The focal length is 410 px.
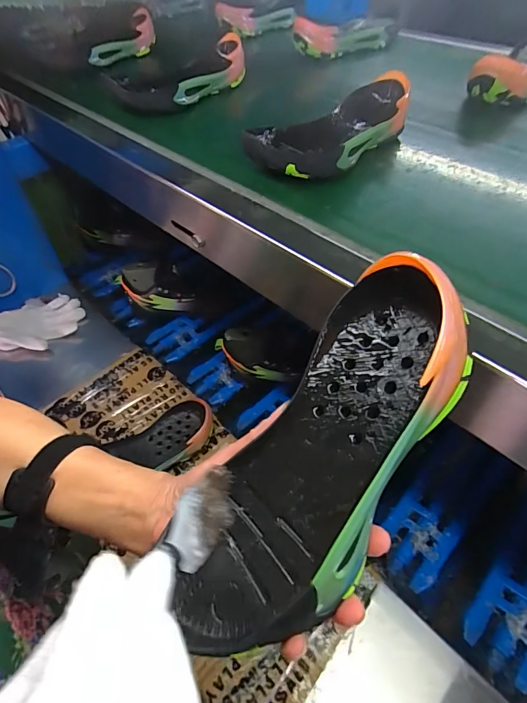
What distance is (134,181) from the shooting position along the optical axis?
1.612ft

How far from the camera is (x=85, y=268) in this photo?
1.005m

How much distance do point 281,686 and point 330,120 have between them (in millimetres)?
665

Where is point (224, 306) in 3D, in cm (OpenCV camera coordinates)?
(-8.5, -9.8, 87.9)

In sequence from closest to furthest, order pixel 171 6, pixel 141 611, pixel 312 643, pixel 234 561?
1. pixel 141 611
2. pixel 234 561
3. pixel 312 643
4. pixel 171 6

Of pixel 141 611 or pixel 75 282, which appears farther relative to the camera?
pixel 75 282

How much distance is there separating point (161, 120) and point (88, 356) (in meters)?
0.475

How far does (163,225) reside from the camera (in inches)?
20.64

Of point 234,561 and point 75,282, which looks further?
point 75,282

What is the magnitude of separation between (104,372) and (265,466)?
578 mm

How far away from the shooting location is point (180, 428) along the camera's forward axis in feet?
2.148

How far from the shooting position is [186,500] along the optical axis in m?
0.246

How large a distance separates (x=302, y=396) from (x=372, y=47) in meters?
0.753

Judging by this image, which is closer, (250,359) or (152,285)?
(250,359)

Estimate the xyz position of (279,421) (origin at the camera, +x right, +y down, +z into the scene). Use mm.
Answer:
(10, 44, 258)

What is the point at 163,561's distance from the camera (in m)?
0.207

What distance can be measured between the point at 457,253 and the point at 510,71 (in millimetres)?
358

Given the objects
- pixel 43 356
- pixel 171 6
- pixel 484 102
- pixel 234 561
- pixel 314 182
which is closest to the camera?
pixel 234 561

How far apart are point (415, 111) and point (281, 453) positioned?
0.528 meters

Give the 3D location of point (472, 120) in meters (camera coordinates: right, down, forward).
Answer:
(0.289, -0.320, 0.557)

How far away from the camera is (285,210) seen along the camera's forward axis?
40.8cm

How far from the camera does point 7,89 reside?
0.674 meters

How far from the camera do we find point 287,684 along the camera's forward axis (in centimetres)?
47.0
